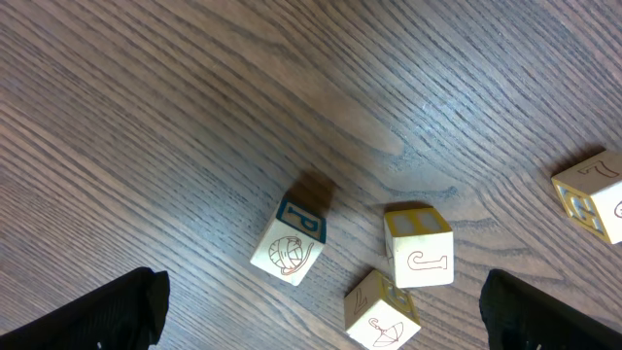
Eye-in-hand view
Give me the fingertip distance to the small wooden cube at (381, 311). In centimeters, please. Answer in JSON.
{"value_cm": 9.5}
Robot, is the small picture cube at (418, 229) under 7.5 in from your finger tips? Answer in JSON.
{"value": true}
